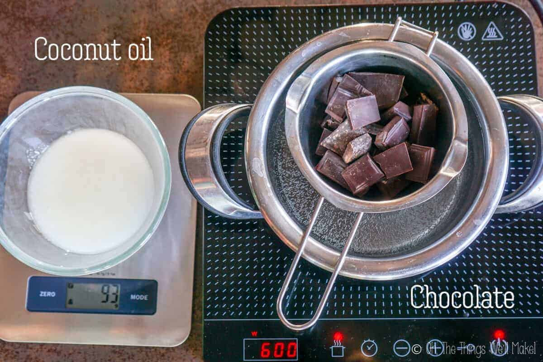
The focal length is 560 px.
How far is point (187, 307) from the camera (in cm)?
49.4
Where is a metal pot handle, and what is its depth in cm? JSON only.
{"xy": [332, 276], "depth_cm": 39.6}
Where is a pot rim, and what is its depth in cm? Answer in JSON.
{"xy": [405, 260], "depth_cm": 41.1}
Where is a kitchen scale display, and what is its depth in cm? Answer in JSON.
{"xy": [92, 296], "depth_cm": 49.5}
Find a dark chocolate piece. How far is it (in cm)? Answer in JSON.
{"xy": [381, 86], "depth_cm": 42.5}
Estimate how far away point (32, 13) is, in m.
0.53
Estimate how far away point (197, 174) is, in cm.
43.6
